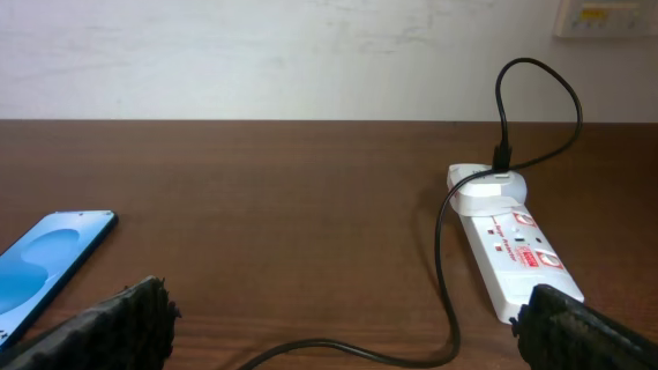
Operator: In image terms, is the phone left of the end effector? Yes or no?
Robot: Yes
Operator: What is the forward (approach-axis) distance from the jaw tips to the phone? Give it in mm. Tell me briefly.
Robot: 175 millimetres along the approach axis.
